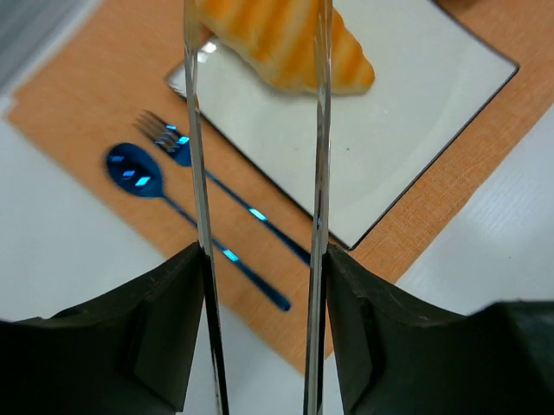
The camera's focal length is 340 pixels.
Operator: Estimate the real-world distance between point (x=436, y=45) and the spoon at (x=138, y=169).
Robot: I get 29.5cm.
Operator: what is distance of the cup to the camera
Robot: I can't spot any cup.
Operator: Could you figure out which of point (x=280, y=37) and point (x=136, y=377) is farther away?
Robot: Point (x=280, y=37) is further away.
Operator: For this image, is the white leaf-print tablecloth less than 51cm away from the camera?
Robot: I can't find the white leaf-print tablecloth in this picture.
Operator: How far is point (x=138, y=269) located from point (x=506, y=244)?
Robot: Best guess: 35.1cm.
